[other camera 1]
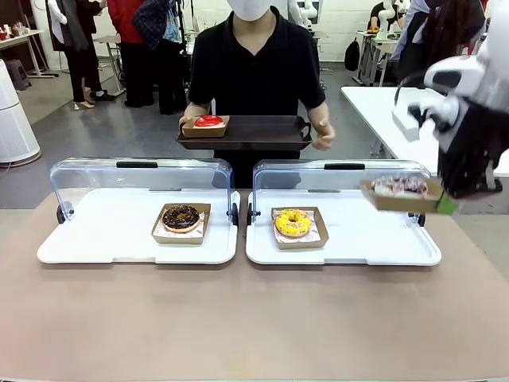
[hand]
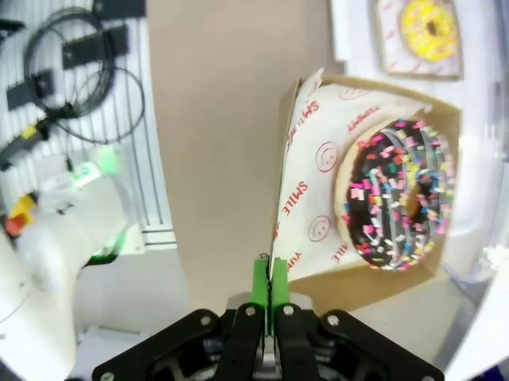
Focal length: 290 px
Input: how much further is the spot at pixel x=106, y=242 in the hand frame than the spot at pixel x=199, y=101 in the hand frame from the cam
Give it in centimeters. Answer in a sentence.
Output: Seen from the camera, the spot at pixel x=106, y=242 in the hand frame lies further off than the spot at pixel x=199, y=101 in the hand frame by about 12.5 centimeters.
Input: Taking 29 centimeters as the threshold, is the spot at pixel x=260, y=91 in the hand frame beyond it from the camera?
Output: Yep
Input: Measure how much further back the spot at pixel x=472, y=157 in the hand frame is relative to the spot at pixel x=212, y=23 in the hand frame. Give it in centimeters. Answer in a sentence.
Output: Seen from the camera, the spot at pixel x=472, y=157 in the hand frame lies further off than the spot at pixel x=212, y=23 in the hand frame by about 6.9 centimeters.
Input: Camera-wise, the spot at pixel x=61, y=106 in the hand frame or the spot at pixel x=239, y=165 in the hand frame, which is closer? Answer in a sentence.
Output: Between the spot at pixel x=239, y=165 in the hand frame and the spot at pixel x=61, y=106 in the hand frame, the nearer to the camera turns out to be the spot at pixel x=239, y=165 in the hand frame.
